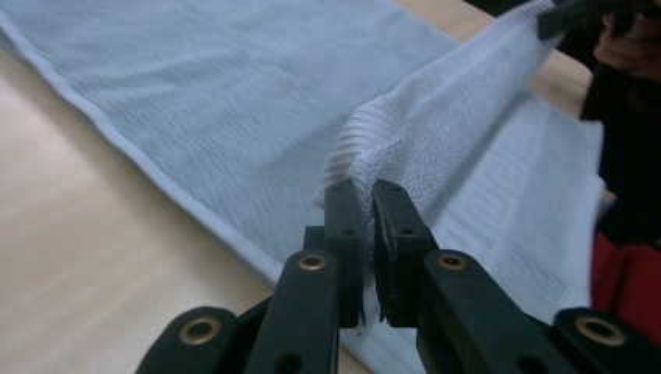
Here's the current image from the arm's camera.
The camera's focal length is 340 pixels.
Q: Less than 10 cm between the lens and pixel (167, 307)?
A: No.
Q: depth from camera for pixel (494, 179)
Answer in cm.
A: 24.8 cm.
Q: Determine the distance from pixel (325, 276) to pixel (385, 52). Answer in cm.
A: 31.2 cm.
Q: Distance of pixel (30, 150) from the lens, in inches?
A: 6.4 in.
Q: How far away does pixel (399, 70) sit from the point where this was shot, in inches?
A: 12.5 in.
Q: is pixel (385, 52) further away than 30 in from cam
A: No.
